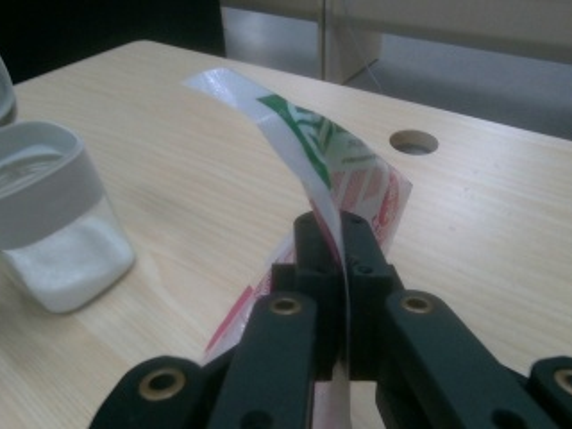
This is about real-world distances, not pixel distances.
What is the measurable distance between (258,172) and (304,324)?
0.320 meters

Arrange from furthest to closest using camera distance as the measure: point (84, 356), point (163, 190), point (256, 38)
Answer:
1. point (256, 38)
2. point (163, 190)
3. point (84, 356)

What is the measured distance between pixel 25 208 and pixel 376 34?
7.246 feet

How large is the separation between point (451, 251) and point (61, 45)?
0.978 metres

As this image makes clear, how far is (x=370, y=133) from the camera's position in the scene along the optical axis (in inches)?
16.65

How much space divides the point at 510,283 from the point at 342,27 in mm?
1774

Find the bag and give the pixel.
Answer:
[333,168]

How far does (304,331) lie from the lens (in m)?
0.063

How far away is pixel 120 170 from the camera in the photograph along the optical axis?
1.297 ft

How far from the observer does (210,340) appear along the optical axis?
0.246m

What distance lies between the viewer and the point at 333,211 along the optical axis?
9.1 centimetres

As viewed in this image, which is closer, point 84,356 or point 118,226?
point 84,356

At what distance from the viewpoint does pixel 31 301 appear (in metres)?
0.277

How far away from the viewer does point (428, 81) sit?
2.012 m

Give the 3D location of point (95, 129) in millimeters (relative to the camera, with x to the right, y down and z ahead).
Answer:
(-225, -100, 460)

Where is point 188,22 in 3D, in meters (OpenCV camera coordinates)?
(-0.308, -0.609, 1.231)

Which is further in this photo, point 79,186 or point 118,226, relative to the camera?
point 118,226

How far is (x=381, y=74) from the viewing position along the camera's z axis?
210.3 cm
